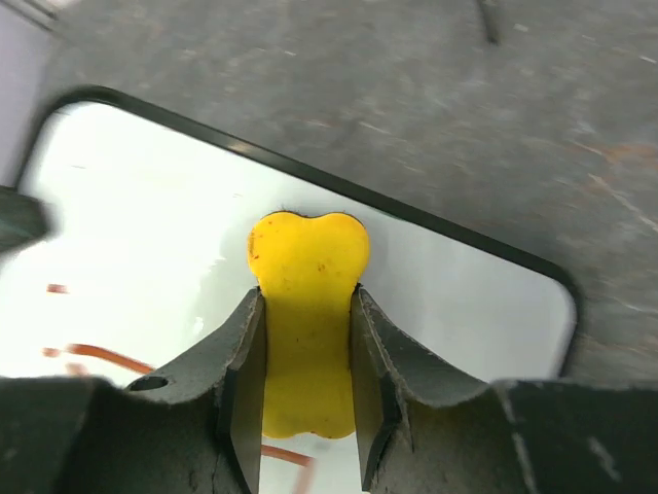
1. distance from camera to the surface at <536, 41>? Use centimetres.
About 23.0 cm.
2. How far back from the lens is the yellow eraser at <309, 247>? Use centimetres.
About 13.3 cm.
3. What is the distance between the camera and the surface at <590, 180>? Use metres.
About 0.202 m.
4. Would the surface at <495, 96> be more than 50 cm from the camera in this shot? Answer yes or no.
No.
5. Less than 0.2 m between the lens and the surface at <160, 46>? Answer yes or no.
No.
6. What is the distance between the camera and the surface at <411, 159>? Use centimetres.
About 25.2 cm.
